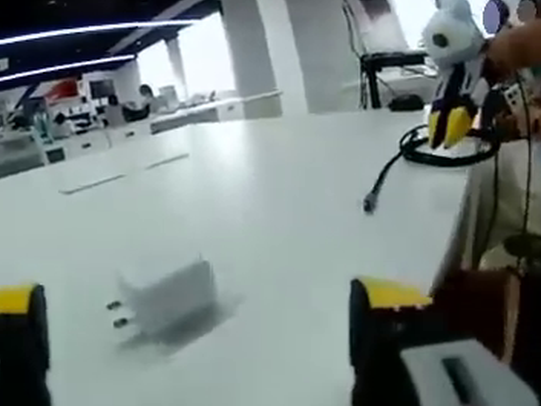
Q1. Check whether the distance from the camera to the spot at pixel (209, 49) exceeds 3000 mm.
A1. Yes

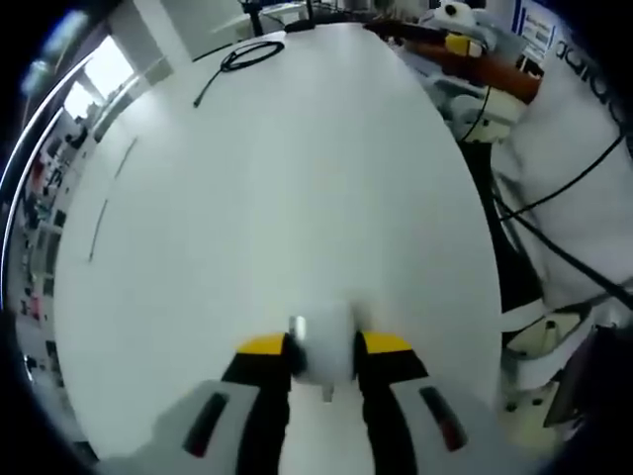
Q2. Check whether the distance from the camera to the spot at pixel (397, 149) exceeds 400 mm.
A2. No

